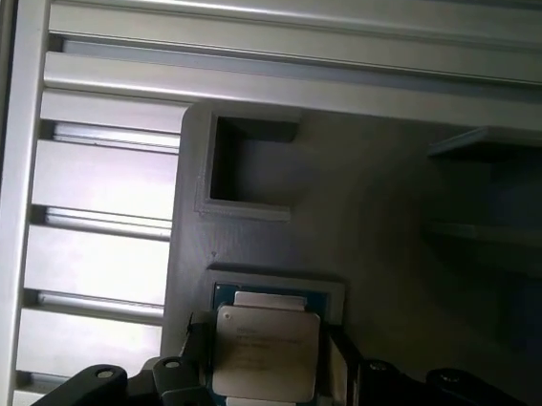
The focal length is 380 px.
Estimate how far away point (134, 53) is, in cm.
17.1
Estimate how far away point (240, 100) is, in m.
0.17
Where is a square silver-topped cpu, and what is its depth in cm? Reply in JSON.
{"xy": [267, 348], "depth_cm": 15.4}
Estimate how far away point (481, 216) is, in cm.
16.1
